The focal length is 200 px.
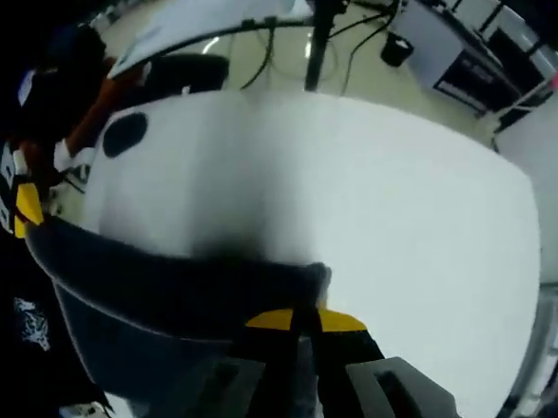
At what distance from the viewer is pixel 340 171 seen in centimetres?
23.4

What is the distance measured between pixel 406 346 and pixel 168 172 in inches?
15.30

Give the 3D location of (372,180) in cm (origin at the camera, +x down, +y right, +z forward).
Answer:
(-3.7, 11.6, 23.2)

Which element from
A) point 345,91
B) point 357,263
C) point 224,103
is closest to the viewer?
point 357,263

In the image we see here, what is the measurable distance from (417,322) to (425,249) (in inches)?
3.98

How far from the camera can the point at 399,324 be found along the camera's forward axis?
18.8cm

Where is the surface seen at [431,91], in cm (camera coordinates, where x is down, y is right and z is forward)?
(-112.7, 135.6, 122.4)

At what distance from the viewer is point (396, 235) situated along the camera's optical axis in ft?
0.706

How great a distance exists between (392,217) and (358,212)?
0.152 feet

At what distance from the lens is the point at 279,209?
222 millimetres

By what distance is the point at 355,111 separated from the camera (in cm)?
25.8

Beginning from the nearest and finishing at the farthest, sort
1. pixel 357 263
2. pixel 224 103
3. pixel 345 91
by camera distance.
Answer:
pixel 357 263
pixel 224 103
pixel 345 91

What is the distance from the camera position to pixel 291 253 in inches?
8.30

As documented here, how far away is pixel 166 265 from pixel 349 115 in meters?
0.306

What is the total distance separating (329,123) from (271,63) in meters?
1.498

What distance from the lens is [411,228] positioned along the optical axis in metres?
0.217

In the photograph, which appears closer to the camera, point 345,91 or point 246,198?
point 246,198

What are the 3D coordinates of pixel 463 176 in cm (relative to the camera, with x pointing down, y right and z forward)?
(-6.3, 31.7, 23.8)

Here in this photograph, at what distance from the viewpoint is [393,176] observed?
9.19 inches

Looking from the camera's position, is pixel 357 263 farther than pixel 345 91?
No

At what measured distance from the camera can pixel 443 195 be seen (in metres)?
0.228

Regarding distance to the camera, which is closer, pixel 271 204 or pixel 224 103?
pixel 271 204

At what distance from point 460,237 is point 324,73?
1533 millimetres
